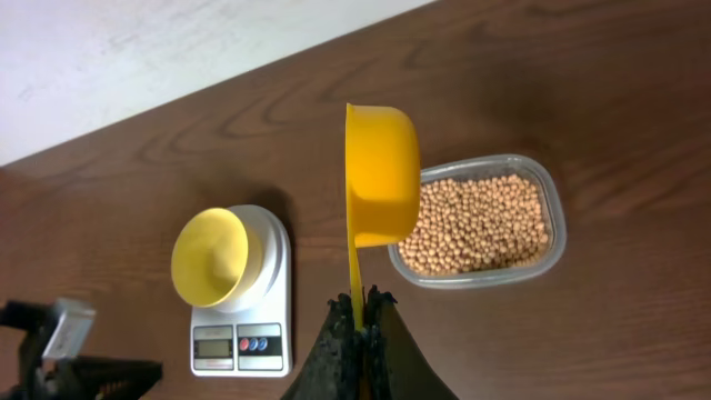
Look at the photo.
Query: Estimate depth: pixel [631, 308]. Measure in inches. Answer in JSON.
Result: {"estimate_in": 13.0}
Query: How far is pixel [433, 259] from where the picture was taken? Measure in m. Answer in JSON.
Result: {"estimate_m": 0.347}
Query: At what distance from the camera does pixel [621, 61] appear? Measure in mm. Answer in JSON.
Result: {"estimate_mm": 398}
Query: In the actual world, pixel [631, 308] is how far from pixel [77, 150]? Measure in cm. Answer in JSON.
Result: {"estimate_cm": 98.9}
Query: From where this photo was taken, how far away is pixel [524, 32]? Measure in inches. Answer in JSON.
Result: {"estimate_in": 17.8}
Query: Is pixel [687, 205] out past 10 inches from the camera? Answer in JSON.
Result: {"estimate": true}
